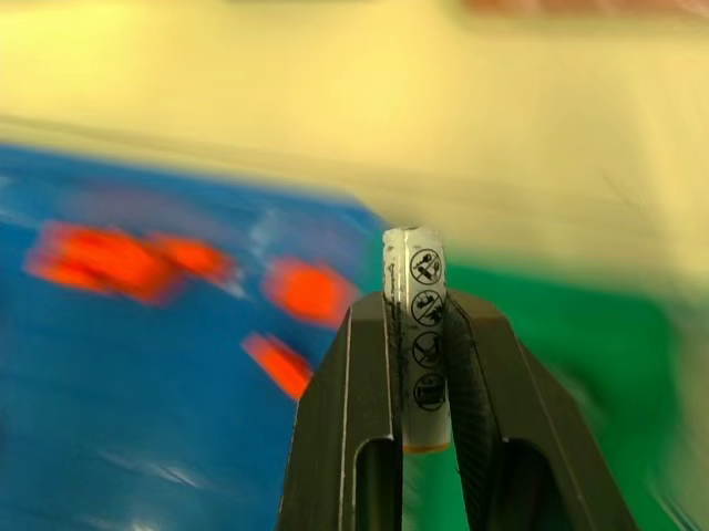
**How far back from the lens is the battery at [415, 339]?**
87 mm

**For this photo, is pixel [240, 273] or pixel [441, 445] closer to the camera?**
pixel [441, 445]

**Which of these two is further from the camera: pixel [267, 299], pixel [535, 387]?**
pixel [267, 299]

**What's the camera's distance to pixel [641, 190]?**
261 mm

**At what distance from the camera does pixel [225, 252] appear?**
235 mm

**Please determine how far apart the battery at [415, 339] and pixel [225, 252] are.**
169 mm

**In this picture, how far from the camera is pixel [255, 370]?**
212 mm

